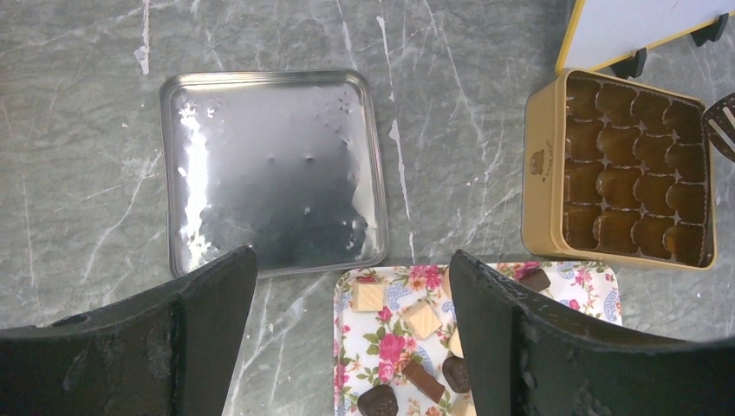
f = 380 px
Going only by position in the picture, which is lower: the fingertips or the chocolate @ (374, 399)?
the chocolate @ (374, 399)

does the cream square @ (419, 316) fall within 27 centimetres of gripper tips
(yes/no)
yes

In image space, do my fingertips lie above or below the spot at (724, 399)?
above

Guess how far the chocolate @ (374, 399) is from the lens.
roughly 32.4 centimetres

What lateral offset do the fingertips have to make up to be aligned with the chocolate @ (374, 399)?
right: 1.3 centimetres

